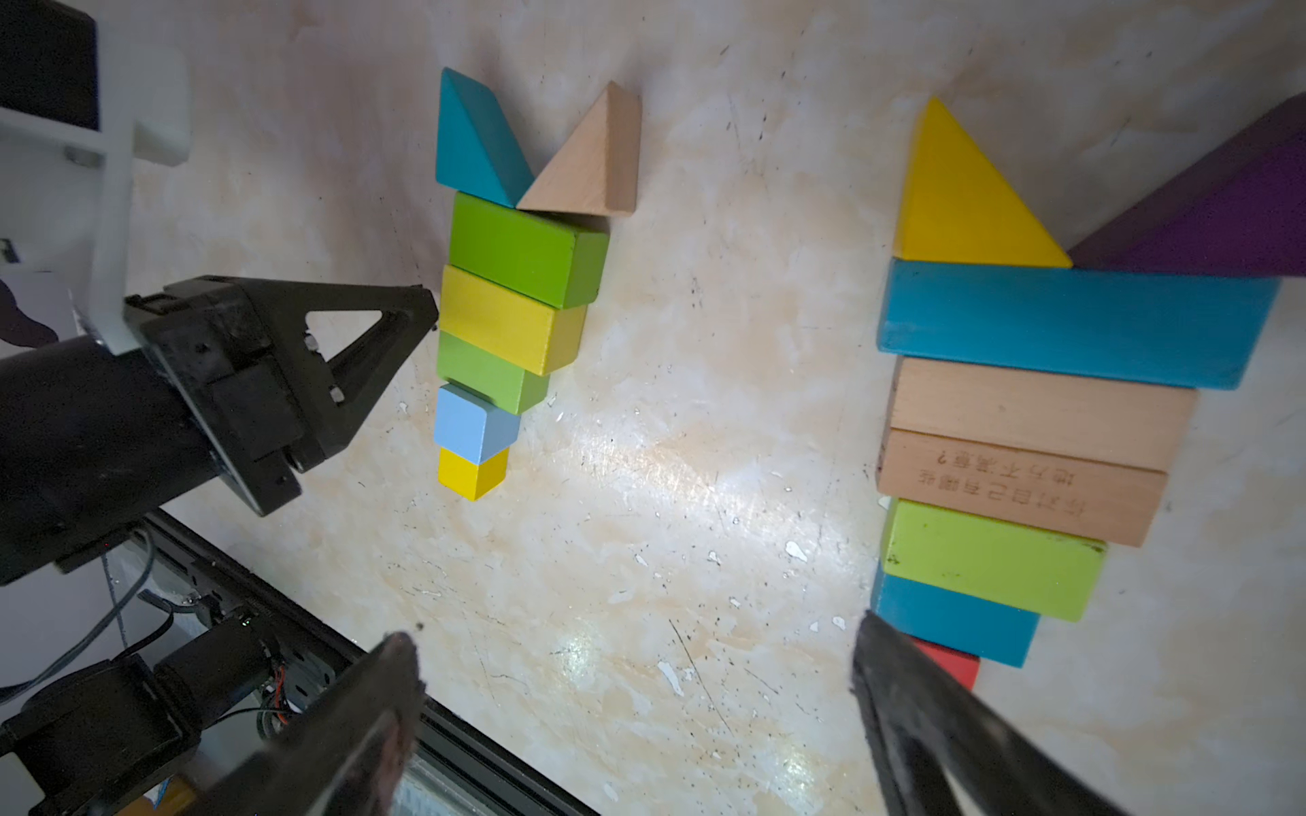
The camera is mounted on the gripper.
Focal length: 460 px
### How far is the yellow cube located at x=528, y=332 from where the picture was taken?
around 196 mm

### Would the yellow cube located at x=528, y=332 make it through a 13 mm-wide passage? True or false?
false

